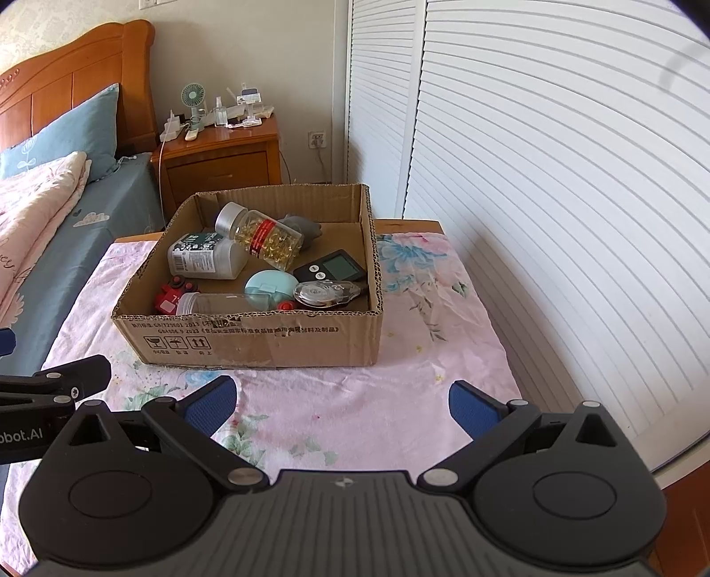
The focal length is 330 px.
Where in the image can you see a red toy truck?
(171, 294)

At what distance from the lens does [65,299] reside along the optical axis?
506 millimetres

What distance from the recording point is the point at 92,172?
0.85 meters

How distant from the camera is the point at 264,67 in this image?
1126mm

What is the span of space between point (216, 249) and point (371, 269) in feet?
0.55

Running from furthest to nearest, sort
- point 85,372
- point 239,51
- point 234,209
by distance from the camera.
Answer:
1. point 239,51
2. point 234,209
3. point 85,372

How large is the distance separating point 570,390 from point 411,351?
0.26 m

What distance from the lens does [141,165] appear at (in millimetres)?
942

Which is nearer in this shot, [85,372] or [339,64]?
[85,372]

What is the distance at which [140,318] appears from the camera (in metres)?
0.25

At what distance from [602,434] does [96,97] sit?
149.3cm

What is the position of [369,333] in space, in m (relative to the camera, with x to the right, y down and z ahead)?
(0.022, 0.024, 0.272)

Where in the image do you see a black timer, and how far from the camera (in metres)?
[333, 268], 0.370 metres

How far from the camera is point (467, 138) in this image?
507mm

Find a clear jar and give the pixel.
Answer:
[218,304]

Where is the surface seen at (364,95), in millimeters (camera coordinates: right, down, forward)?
(80, -785, 1063)

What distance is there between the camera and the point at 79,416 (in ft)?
0.21

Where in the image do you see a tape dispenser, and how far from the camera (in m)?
(326, 292), 0.313 m

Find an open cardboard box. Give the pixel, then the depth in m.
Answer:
(266, 341), 0.278 m

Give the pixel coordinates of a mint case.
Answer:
(270, 289)

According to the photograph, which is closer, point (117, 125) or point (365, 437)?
point (365, 437)

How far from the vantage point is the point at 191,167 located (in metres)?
1.02

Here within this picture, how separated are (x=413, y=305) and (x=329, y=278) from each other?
100 mm
